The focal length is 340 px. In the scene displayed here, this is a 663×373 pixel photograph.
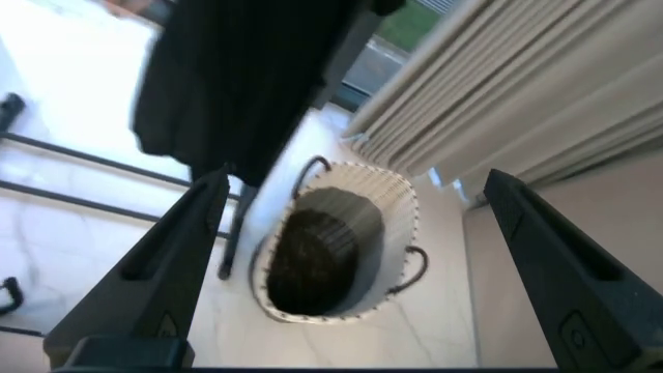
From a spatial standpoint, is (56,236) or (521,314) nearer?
(56,236)

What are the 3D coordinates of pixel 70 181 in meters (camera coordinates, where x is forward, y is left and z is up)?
(0.975, 0.765, 0.014)

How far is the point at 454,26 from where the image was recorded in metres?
1.015

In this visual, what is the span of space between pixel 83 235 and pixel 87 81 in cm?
52.5

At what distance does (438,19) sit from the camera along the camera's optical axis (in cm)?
114.0

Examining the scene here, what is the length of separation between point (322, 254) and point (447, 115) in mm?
709

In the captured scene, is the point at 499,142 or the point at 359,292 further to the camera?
the point at 499,142

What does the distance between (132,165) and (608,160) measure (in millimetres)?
1817

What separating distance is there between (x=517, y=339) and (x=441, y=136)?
86.0cm

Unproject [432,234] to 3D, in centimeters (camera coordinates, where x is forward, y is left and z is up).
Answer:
(155.6, -47.8, -22.4)

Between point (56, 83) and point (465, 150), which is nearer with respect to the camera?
point (56, 83)

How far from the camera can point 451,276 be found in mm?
1516

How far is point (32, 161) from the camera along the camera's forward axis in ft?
3.121

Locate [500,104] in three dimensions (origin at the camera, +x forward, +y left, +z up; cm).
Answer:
(118.8, -61.1, 29.4)

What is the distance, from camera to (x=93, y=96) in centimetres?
108.9

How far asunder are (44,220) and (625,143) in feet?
6.589

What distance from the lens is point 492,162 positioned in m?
1.491

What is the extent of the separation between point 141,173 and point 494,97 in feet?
3.984

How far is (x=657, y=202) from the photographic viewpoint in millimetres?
1096

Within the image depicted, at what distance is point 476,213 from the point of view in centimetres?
163.8

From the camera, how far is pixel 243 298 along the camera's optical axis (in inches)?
43.29
